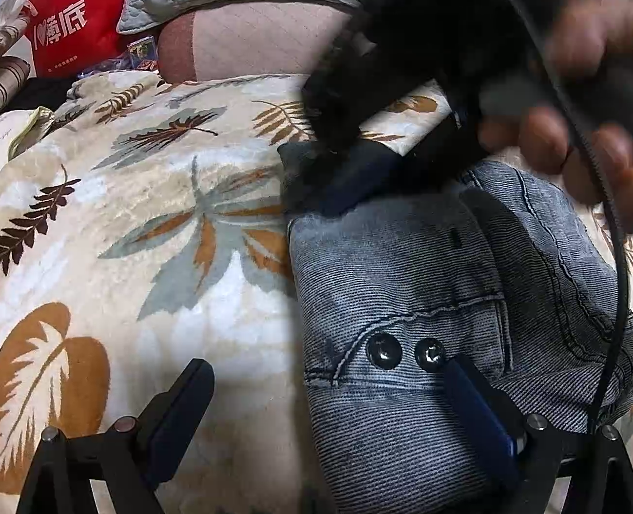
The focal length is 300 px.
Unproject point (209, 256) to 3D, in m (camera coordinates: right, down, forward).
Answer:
(-0.064, -0.001, 0.171)

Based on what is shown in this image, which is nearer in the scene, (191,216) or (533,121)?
(533,121)

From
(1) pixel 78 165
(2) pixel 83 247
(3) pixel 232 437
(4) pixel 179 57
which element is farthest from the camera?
(4) pixel 179 57

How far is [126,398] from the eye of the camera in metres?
0.107

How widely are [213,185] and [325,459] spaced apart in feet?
0.655

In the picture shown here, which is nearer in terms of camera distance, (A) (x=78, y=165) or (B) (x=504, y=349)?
(B) (x=504, y=349)

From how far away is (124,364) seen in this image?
11.9 centimetres

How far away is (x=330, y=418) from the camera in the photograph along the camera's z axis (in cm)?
10.3

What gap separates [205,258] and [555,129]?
180mm

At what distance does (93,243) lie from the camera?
17.4 cm

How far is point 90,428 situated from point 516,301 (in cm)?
21.0

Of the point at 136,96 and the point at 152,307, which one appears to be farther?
the point at 136,96

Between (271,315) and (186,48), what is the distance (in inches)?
24.10

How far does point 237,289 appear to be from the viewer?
0.512 ft

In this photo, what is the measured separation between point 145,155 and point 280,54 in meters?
0.403

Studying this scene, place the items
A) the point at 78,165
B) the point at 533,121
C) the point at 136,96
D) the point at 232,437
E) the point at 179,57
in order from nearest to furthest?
1. the point at 533,121
2. the point at 232,437
3. the point at 78,165
4. the point at 136,96
5. the point at 179,57

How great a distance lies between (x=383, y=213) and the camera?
145 millimetres

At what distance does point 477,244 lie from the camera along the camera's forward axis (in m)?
0.126

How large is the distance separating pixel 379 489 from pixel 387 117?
369mm

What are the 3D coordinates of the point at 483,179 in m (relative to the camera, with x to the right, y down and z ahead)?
(0.109, -0.053, 0.171)

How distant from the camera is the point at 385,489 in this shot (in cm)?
7.8

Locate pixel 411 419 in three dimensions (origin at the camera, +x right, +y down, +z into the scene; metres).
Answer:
(0.036, 0.061, 0.097)

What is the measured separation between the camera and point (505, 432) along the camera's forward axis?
6.1 cm
